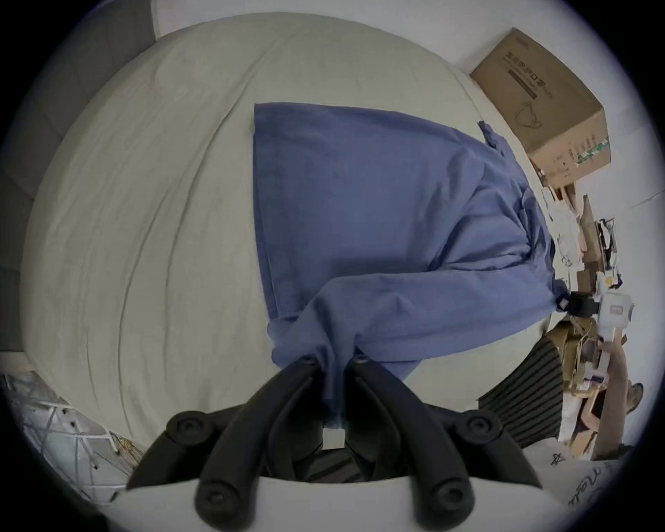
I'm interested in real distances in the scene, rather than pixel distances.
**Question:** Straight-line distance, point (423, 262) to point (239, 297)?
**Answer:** 14.2 centimeters

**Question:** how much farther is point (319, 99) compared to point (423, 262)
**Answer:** 2.5 centimeters

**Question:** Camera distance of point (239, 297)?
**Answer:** 12.4 centimeters

